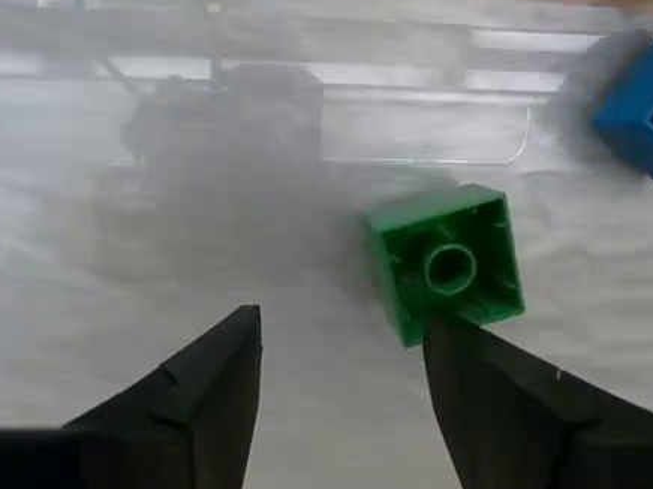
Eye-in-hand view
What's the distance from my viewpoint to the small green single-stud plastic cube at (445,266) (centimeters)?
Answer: 12.5
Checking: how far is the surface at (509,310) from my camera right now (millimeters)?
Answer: 125
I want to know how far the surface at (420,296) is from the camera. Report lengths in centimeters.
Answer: 12.4
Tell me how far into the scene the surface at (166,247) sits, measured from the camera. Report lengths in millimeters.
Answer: 134
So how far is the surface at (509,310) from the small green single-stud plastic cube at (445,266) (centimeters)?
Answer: 1.9
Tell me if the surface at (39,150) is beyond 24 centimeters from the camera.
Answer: no
